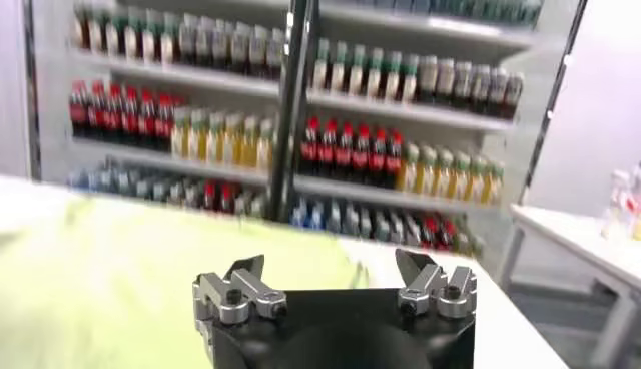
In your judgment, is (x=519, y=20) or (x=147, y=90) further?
(x=147, y=90)

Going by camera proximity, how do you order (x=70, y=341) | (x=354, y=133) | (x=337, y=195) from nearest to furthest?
(x=70, y=341)
(x=354, y=133)
(x=337, y=195)

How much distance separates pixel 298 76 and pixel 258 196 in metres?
0.604

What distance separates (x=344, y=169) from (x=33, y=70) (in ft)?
4.028

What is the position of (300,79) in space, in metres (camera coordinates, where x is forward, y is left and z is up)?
(1.210, 0.085, 0.391)

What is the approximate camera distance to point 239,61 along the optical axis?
1.325 m

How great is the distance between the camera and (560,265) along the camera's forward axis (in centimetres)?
211.8

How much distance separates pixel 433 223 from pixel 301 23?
3.212 feet

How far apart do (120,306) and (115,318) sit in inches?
0.80

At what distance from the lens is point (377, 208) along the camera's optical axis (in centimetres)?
163.6

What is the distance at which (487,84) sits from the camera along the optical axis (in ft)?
4.324

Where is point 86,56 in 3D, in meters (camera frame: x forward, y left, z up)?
(1.284, 0.939, 0.510)

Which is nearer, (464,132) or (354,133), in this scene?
(354,133)

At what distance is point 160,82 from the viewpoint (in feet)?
5.243

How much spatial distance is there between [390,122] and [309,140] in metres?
0.500

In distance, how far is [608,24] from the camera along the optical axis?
1722mm

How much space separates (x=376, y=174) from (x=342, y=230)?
280 millimetres

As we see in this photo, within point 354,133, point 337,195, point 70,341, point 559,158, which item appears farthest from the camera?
point 559,158

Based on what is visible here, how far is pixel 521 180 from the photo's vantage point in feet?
4.229

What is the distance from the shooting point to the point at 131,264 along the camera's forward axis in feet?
1.526

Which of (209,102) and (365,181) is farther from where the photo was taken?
(209,102)

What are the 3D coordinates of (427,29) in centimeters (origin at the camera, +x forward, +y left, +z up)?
(132.4, -41.8, 63.3)

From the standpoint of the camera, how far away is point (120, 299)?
1.282 feet
